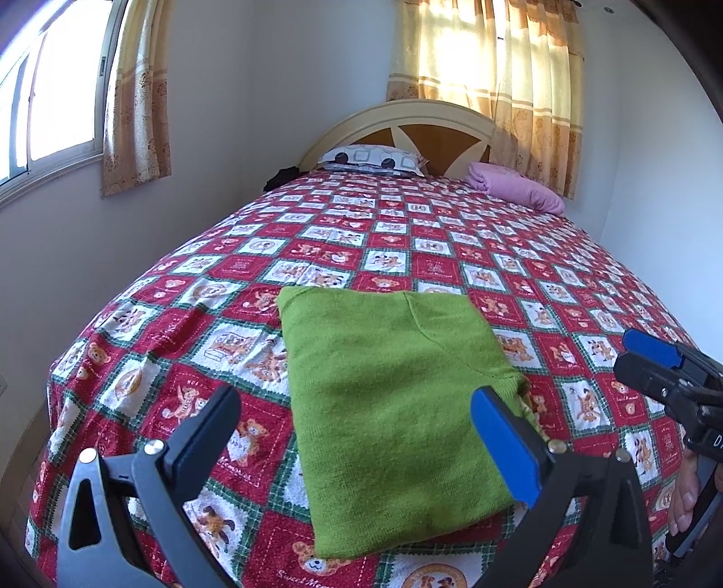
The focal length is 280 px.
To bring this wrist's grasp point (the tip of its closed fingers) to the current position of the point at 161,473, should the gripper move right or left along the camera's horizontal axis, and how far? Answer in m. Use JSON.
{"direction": "left", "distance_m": 0.054}

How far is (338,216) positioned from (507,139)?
1590 mm

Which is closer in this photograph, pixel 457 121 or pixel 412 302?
pixel 412 302

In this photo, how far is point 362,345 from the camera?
9.68 inches

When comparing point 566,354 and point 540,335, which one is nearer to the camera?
point 566,354

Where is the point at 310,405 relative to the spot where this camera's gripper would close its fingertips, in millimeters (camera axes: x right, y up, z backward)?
(-29, -34, -54)

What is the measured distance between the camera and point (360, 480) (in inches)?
5.63

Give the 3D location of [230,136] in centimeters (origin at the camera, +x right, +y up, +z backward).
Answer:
(-86.4, 121.1, -154.4)

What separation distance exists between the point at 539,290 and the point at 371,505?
1.699 feet

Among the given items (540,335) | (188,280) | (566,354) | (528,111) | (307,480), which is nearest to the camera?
(307,480)

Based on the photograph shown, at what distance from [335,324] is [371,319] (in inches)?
1.88

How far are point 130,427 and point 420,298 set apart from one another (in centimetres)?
36.3

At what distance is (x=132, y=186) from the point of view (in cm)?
85.9

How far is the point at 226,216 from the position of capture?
176.1 centimetres

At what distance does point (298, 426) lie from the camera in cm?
17.7

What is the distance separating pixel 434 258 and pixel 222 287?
1.284 feet

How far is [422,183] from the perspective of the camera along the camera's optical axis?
1.304 meters

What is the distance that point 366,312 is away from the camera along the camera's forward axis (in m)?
0.310

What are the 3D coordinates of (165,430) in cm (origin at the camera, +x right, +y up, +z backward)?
(-17.9, -11.7, -20.1)

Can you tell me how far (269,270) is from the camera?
1.479 ft

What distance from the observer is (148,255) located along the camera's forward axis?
1114 mm

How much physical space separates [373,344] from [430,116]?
1869mm

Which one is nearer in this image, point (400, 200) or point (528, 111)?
point (400, 200)

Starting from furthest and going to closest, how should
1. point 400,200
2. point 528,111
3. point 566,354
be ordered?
point 528,111 > point 400,200 > point 566,354

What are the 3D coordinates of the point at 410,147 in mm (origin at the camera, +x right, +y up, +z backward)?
(391, 1094, -1627)

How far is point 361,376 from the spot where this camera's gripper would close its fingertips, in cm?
8.3

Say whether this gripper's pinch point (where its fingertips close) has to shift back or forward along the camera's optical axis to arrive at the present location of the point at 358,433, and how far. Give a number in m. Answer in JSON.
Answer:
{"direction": "forward", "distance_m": 0.039}
